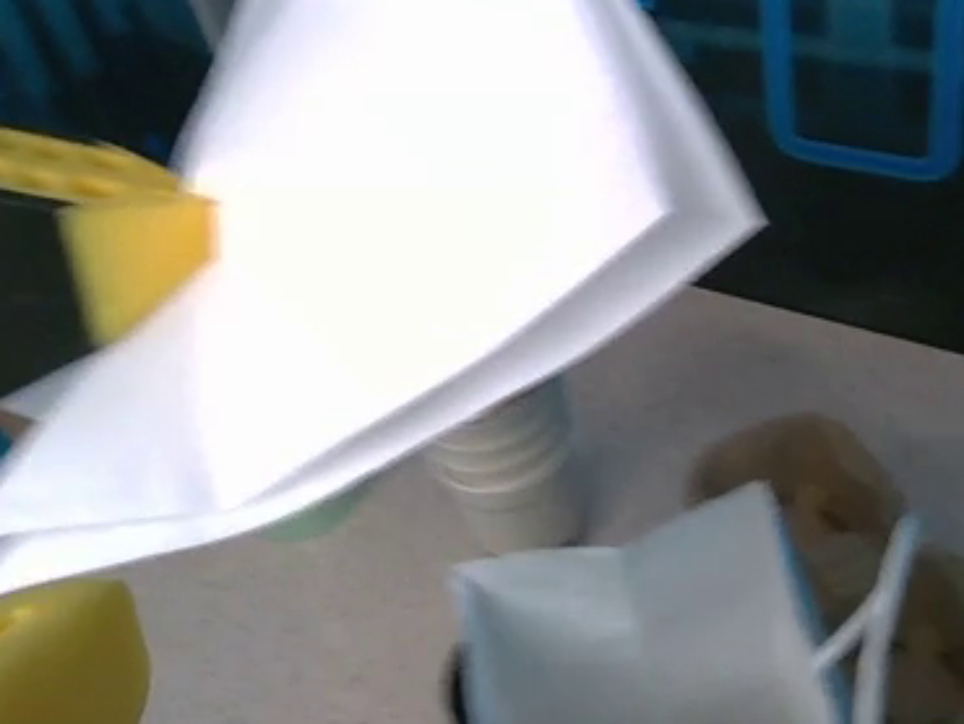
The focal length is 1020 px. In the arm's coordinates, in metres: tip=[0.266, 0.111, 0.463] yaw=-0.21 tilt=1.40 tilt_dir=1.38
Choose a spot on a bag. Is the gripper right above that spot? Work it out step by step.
Bag: pixel (647, 683)
Spot straight below the gripper: below the image
Error right in the image ≈ -0.024 m
Error up in the image ≈ 0.162 m
Image right, in the arm's axes = (cos(yaw), sin(yaw)) = (cos(-0.21), sin(-0.21)) = (0.978, -0.208)
Image up, in the arm's axes = (-sin(yaw), cos(yaw)) = (0.208, 0.978)
Move = error right × image right + error up × image up = -0.024 × (0.978, -0.208) + 0.162 × (0.208, 0.978) = (0.010, 0.163) m
Goal = tip + move = (0.266, 0.111) + (0.010, 0.163) = (0.276, 0.274) m
Distance to move = √(0.010² + 0.163²) = 0.163 m
Lined up (within 0.02 m)? 0.163 ≥ 0.02, so no
